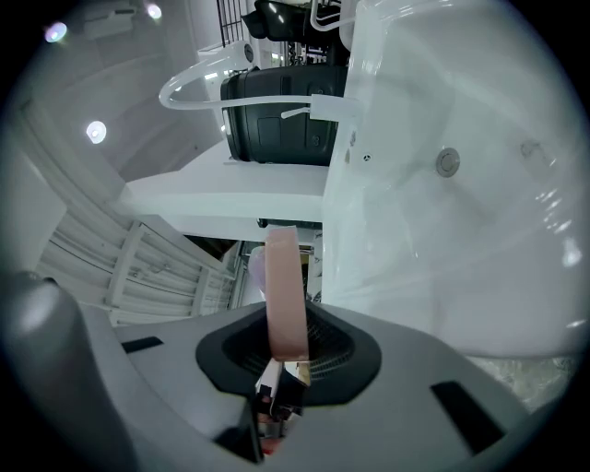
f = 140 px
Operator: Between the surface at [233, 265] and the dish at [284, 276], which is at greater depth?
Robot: I'd go with the surface at [233, 265].
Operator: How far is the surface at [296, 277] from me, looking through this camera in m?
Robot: 0.09 meters.
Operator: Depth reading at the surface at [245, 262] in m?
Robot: It's 2.82 meters away.
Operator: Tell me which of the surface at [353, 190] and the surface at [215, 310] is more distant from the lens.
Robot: The surface at [215, 310], by depth.
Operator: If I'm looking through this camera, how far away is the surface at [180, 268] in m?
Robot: It's about 2.08 meters away.
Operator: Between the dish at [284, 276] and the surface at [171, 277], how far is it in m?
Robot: approx 2.84 meters
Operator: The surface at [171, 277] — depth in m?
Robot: Looks like 1.86 meters.
